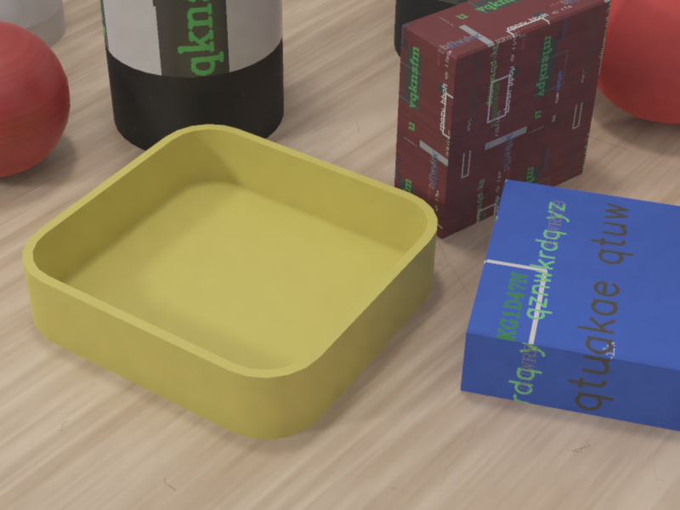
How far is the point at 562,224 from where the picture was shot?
44.6cm

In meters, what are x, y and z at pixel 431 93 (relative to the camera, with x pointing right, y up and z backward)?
(0.033, 0.059, -0.453)

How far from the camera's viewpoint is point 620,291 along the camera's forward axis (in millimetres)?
417

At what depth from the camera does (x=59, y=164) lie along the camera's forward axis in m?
0.521

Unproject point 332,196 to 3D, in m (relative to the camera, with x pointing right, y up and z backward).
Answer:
(-0.003, 0.023, -0.479)

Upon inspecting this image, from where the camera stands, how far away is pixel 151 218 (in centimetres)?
48.8

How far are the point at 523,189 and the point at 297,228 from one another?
0.089 metres

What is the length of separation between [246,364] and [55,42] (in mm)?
249

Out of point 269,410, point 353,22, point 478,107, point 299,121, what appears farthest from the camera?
point 353,22

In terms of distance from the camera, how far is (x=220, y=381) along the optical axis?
39.2 cm

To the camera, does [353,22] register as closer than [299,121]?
No

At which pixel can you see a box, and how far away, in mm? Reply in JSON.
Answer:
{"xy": [495, 101], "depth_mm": 459}

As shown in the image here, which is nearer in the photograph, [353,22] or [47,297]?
[47,297]

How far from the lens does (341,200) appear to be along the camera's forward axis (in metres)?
0.477

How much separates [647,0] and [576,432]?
197 mm

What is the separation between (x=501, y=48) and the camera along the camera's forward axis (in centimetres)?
44.5

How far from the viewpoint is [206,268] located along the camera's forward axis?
0.464 m

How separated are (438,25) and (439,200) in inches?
2.64
